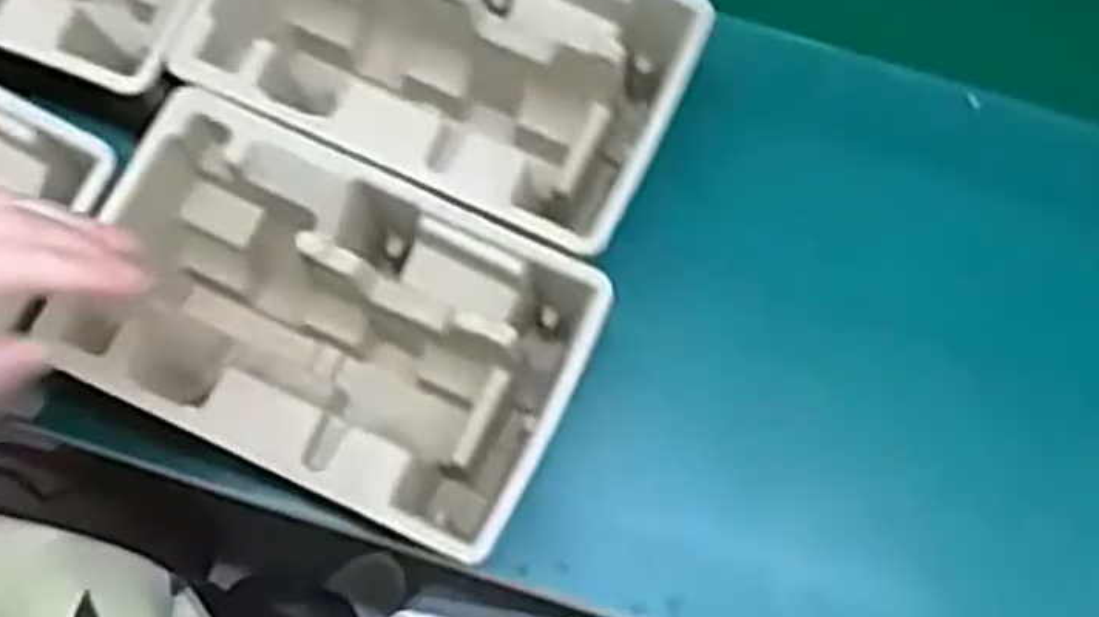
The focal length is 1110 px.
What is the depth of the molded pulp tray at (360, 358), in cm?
54.5
